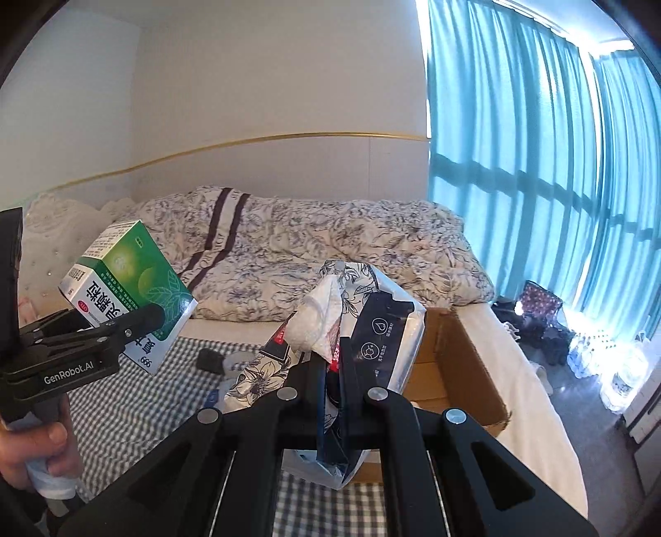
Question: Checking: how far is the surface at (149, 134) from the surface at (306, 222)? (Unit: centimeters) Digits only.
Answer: 145.2

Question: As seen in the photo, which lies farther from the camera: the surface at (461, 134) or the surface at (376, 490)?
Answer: surface at (461, 134)

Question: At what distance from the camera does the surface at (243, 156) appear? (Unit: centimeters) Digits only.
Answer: 128.6

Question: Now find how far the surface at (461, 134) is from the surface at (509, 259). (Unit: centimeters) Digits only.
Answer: 91.1

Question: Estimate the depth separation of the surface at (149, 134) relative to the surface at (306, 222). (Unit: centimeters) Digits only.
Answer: 26.1

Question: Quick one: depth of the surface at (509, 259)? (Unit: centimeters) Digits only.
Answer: 146.8

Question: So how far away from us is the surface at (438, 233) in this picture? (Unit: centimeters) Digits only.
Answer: 83.4

